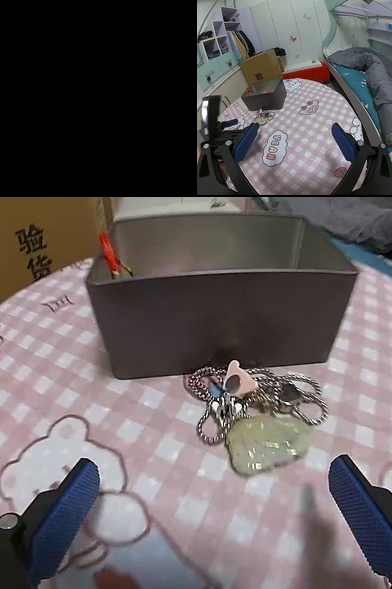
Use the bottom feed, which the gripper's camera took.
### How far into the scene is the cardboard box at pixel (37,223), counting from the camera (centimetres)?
71.7 cm

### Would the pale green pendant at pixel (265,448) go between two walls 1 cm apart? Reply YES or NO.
NO

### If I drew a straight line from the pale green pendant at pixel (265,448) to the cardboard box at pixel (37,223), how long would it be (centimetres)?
98.2 cm

